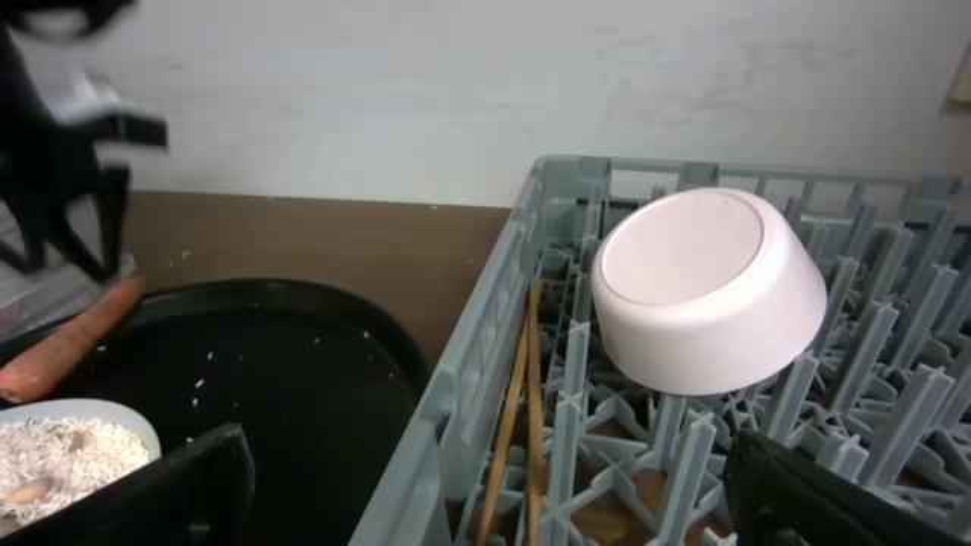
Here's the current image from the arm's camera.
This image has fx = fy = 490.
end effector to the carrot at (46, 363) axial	21 centimetres
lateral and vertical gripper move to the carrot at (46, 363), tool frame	left by 31 centimetres, then down by 13 centimetres
